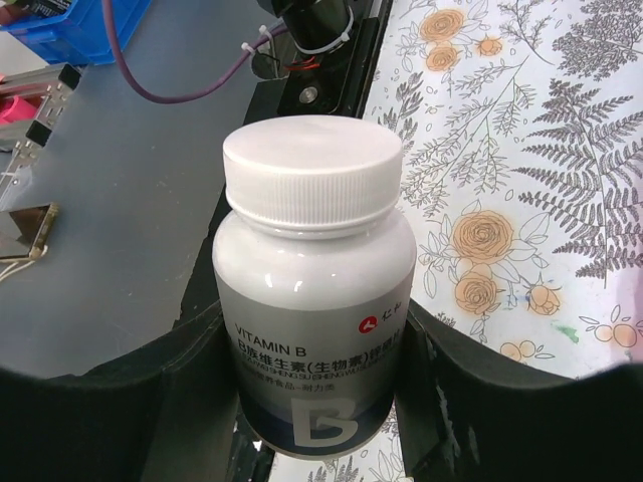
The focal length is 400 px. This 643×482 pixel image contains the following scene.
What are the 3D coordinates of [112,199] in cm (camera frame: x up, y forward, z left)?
(5.5, 46.7, 25.0)

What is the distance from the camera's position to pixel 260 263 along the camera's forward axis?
0.08m

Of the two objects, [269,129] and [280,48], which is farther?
[280,48]

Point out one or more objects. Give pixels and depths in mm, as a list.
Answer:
- white-capped vitamin bottle [313,291]: 79 mm

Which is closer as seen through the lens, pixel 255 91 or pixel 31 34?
pixel 255 91

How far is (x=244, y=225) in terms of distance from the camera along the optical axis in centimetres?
8.7

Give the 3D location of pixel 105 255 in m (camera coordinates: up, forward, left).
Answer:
(-0.011, 0.433, 0.238)

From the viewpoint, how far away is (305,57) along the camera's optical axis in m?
0.40

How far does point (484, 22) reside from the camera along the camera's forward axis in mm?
342

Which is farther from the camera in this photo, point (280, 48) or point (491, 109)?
point (280, 48)

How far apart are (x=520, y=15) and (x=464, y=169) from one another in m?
0.15

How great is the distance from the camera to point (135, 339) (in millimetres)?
367

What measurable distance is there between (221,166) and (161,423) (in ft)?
1.21

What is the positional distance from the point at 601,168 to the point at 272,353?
0.27 meters

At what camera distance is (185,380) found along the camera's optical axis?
3.11 inches

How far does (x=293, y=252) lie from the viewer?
0.08 meters

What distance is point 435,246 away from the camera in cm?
28.4

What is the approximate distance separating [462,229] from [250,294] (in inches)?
9.03
